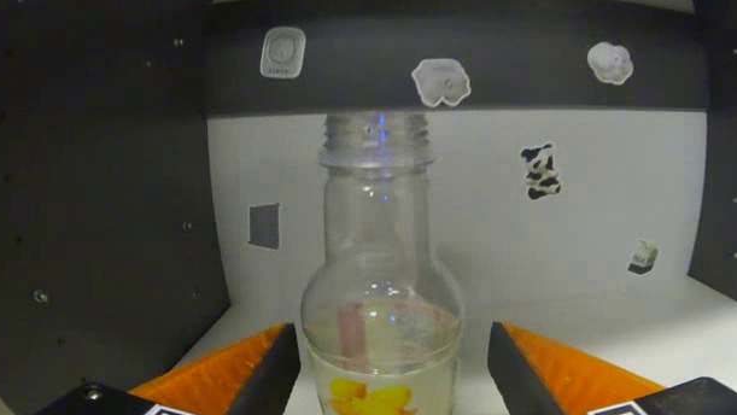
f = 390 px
estimated 3D distance, the white bottom shelf at 659,337 to the bottle at 380,323 (cm): 27
lens-to-bottle at 380,323 distance (cm): 12
camera range to the white bottom shelf at 659,337 (cm): 23
the surface at 100,321 z-depth (cm): 17
the surface at 514,408 depth estimate (cm): 12
the surface at 545,101 depth (cm): 28
the surface at 152,392 or the surface at 223,360 in front: surface at 152,392
